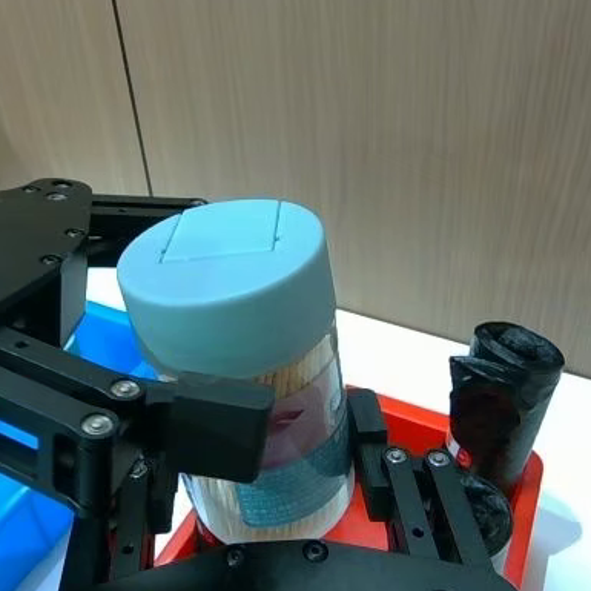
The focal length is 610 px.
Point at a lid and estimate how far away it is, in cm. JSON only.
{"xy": [226, 281], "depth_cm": 11.4}
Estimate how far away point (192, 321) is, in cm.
11.2
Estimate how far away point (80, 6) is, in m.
0.619
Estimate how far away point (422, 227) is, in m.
0.534
